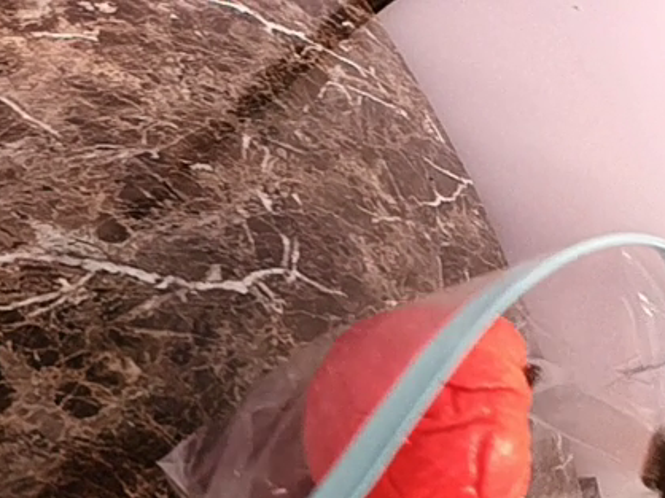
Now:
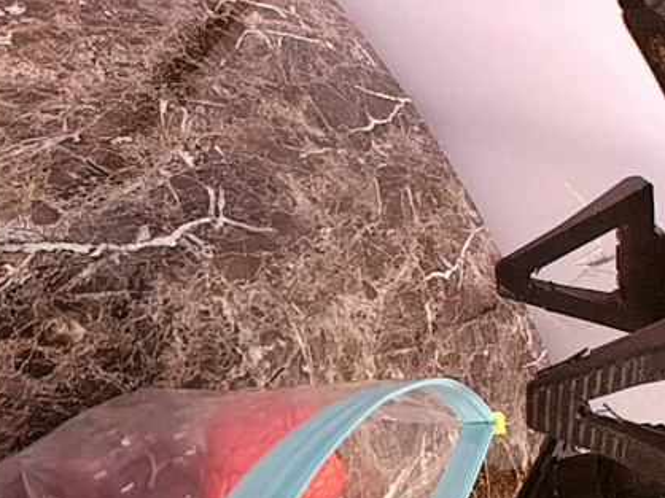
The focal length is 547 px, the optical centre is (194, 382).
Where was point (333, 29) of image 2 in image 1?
[407, 98]
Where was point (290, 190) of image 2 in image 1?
[361, 254]
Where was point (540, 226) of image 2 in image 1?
[582, 328]
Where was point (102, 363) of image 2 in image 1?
[155, 413]
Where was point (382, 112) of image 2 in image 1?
[447, 190]
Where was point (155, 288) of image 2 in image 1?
[220, 337]
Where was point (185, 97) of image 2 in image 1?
[268, 137]
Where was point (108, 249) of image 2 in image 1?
[176, 283]
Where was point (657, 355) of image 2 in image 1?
moved
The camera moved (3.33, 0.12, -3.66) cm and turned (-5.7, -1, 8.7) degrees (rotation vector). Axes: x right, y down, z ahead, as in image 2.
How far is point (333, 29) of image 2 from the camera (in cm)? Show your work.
In image 1: (407, 98)
Lens distortion: too large to triangulate
Estimated depth ≈ 51.5 cm
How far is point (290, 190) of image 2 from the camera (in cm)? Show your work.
In image 1: (361, 254)
Lens distortion: too large to triangulate
Estimated depth ≈ 38.4 cm
